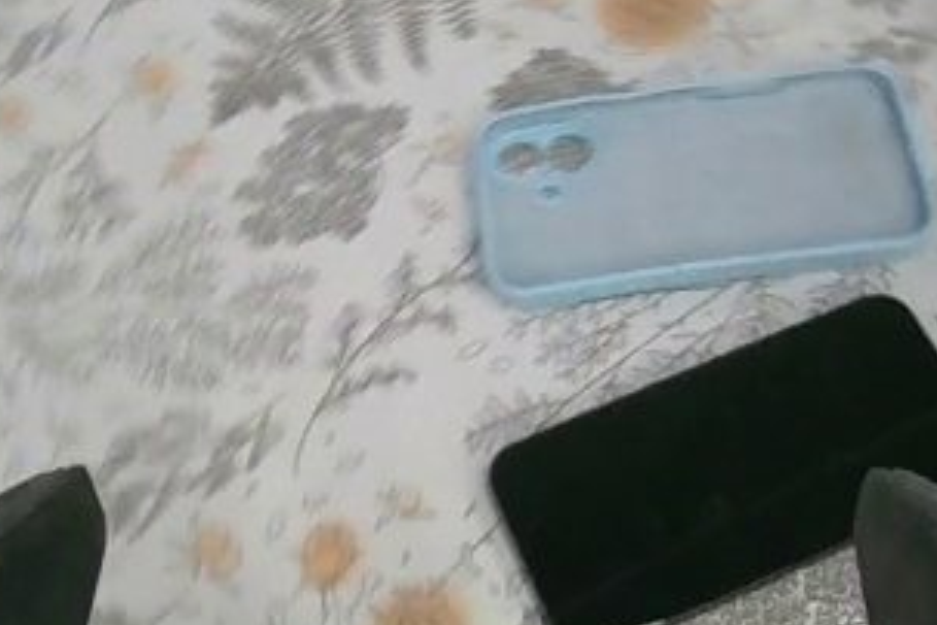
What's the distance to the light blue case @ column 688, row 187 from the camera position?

46.2 centimetres

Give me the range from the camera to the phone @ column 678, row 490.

40.7 centimetres

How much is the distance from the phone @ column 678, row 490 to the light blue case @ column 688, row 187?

11.3 centimetres

